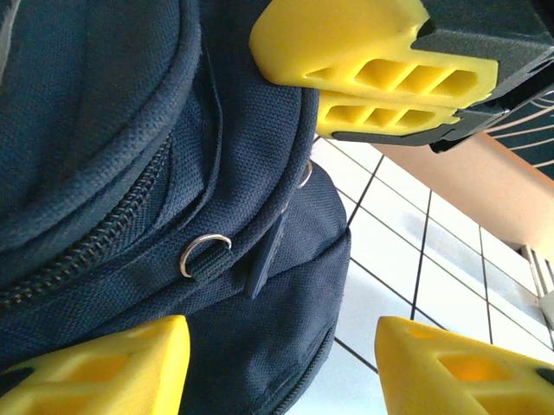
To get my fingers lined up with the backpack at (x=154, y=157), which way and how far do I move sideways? Left by 0.028m
